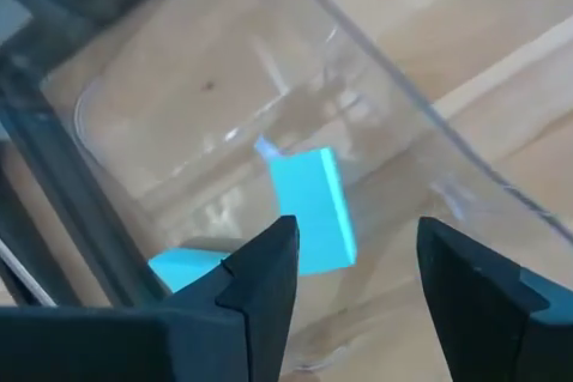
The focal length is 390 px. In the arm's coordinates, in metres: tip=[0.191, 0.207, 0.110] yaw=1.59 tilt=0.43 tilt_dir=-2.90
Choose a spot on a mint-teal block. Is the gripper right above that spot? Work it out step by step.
Mint-teal block: at (307, 180)
Where the gripper would land: (361, 218)
Gap right in the image ~ -0.028 m
Gap up in the image ~ 0.021 m
Image right, in the arm's axes = (cos(yaw), sin(yaw)) = (cos(1.59), sin(1.59)) = (-0.019, 1.000)
Image up, in the arm's axes = (-sin(yaw), cos(yaw)) = (-1.000, -0.019)
Move = gap right * image right + gap up * image up = -0.028 * (-0.019, 1.000) + 0.021 * (-1.000, -0.019) = (-0.020, -0.028) m
Target = tip + move = (0.191, 0.207) + (-0.020, -0.028) = (0.171, 0.179) m
Distance to move = sqrt((-0.020)**2 + (-0.028)**2) = 0.034 m
Lined up (within 0.02 m)? 0.034 >= 0.02, so no
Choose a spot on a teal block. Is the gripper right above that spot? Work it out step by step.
Teal block: at (181, 264)
Where the gripper would land: (361, 218)
Gap right in the image ~ -0.098 m
Gap up in the image ~ -0.024 m
Image right, in the arm's axes = (cos(yaw), sin(yaw)) = (cos(1.59), sin(1.59)) = (-0.019, 1.000)
Image up, in the arm's axes = (-sin(yaw), cos(yaw)) = (-1.000, -0.019)
Move = gap right * image right + gap up * image up = -0.098 * (-0.019, 1.000) + (-0.024) * (-1.000, -0.019) = (0.026, -0.098) m
Target = tip + move = (0.191, 0.207) + (0.026, -0.098) = (0.217, 0.109) m
Distance to move = sqrt(0.026**2 + (-0.098)**2) = 0.101 m
Lined up (within 0.02 m)? 0.101 >= 0.02, so no
